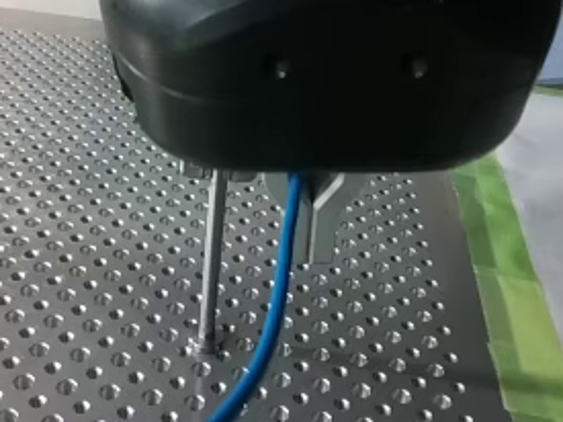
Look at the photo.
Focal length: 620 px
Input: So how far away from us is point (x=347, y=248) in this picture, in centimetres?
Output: 40.4 centimetres, roughly.
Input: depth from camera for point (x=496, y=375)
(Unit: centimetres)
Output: Roughly 32.9 centimetres from the viewpoint.
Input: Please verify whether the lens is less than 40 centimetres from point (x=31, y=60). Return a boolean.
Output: false
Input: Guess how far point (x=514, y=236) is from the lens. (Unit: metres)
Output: 0.442 metres or so.
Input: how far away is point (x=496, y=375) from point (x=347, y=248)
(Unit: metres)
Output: Around 0.119 metres, point to point.
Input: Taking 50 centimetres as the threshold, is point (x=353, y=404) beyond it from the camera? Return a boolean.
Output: false
